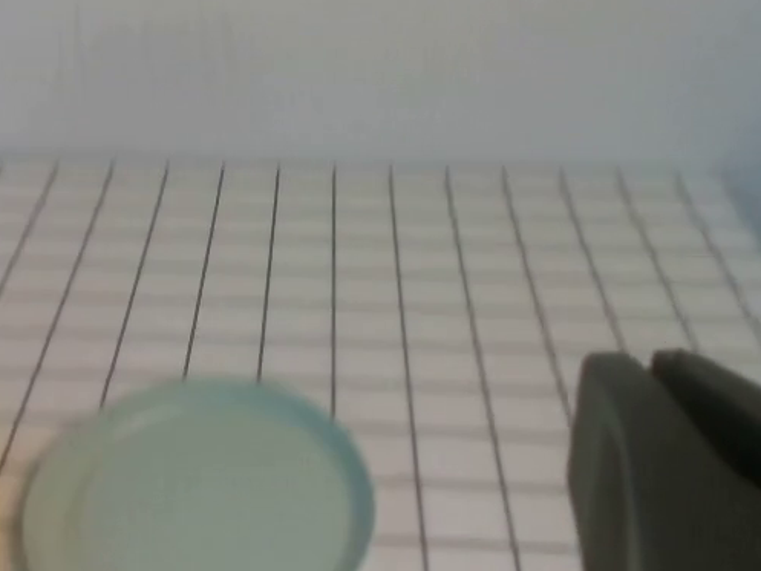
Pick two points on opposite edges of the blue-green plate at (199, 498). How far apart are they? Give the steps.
Real size ≈ 18.6 cm
Edge pixels: (25, 488), (372, 488)
Size in pixels = 372 - 25 = 347 px
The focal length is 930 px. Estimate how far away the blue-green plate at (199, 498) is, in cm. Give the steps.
Distance = focal length * real size / size in pixels = 930 * 18.6 / 347 = 49.9 cm
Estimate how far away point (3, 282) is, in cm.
66.6
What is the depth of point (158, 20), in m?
0.709
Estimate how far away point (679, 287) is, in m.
0.666
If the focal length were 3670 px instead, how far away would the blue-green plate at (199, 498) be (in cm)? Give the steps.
Distance = focal length * real size / size in pixels = 3670 * 18.6 / 347 = 196.7 cm
